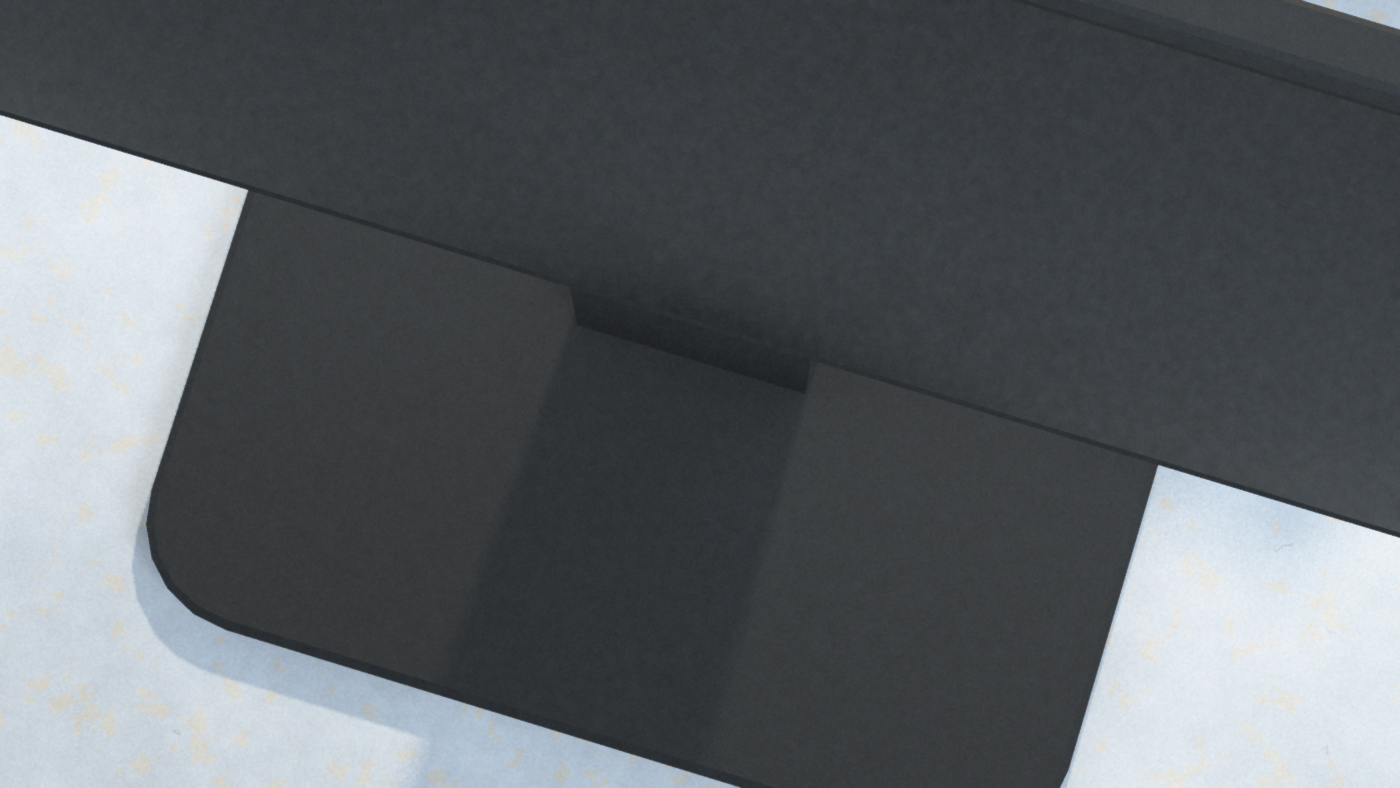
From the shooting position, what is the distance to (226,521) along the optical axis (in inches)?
40.87

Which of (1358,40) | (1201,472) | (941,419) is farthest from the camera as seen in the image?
(941,419)

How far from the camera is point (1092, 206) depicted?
0.671 meters

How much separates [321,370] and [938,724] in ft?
0.536

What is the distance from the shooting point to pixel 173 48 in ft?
2.556

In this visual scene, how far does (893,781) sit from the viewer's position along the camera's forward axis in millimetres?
1030

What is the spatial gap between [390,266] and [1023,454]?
152 mm

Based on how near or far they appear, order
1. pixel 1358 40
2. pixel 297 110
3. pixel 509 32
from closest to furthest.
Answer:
pixel 1358 40, pixel 509 32, pixel 297 110

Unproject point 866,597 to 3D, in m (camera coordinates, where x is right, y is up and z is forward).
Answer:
(0.038, -0.047, 1.036)

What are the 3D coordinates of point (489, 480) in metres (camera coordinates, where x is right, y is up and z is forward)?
(-0.048, -0.020, 1.039)

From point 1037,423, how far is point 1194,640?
0.152 m

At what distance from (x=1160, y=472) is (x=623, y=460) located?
0.125m

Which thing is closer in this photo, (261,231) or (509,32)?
(509,32)

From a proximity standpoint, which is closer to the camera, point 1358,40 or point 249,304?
point 1358,40

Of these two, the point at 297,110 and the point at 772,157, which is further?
the point at 297,110

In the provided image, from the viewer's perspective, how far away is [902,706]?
1.033 meters

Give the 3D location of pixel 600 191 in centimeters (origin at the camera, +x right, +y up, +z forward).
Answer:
(-1.7, 3.5, 79.1)

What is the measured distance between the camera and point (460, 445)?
3.414ft

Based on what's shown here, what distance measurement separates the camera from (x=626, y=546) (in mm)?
1037

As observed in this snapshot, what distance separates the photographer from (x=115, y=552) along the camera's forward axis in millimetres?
1047

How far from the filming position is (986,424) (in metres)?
1.041

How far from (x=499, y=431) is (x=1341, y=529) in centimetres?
19.6

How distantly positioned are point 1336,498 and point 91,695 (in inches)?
12.32
